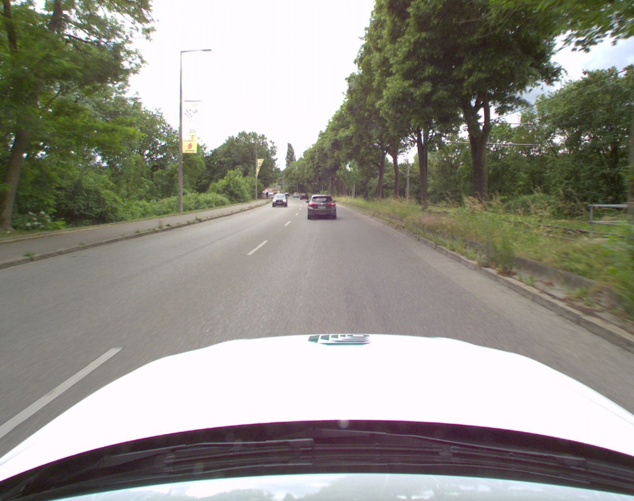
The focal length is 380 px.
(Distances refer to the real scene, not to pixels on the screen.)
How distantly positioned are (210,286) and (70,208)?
48.6 feet

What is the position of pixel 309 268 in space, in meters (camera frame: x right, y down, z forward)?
(-0.13, 0.34, 7.92)

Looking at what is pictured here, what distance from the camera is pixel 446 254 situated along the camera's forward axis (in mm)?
9402

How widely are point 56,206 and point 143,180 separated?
34.3 metres

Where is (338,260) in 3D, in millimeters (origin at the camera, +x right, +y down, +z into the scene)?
(515, 198, 8815)

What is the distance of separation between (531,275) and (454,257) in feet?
8.99

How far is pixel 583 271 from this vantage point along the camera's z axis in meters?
5.17

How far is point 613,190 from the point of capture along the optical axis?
24.5m

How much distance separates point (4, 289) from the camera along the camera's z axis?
21.8 feet

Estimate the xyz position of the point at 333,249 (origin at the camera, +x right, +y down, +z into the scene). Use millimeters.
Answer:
(469, -51, 10385)

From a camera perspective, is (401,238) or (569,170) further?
(569,170)

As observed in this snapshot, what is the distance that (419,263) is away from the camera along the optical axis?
27.2 ft

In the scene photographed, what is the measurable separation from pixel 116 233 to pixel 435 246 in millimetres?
11151

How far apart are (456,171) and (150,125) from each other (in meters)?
42.5

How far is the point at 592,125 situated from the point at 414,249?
24.7 m

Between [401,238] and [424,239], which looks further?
[401,238]

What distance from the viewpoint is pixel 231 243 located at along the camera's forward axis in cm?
1201

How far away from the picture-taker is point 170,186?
5098 cm

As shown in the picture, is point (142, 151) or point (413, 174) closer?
point (142, 151)

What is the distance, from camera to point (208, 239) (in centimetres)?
1344

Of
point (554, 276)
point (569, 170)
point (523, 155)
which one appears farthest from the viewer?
point (523, 155)

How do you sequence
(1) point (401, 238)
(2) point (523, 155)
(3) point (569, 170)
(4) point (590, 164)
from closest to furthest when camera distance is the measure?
(1) point (401, 238) < (4) point (590, 164) < (3) point (569, 170) < (2) point (523, 155)

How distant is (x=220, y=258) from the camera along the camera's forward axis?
9.43 metres
